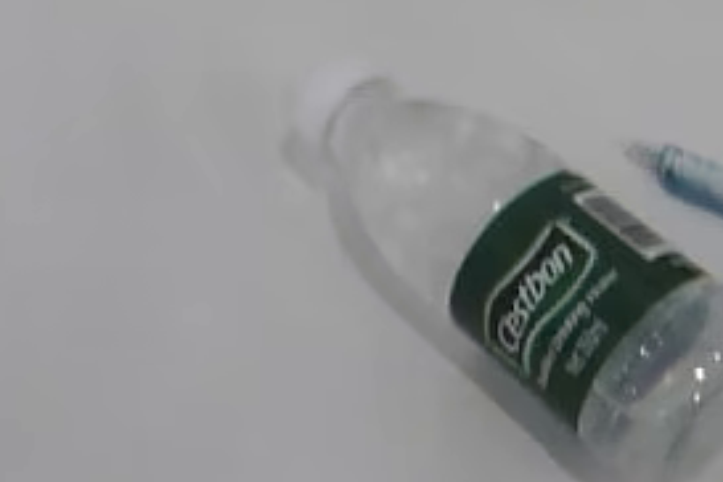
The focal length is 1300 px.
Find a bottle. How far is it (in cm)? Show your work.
Pixel: (634, 345)
Opposite edges: (455, 325), (591, 187)
Size in the image = √((591 - 455)² + (325 - 187)²) = 194 px
Real size ≈ 5.6 cm
Distance = focal length · real size / size in the image = 1300 · 5.6 / 194 = 37.5 cm
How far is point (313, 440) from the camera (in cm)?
38.7
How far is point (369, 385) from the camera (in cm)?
39.8
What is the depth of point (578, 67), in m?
0.475
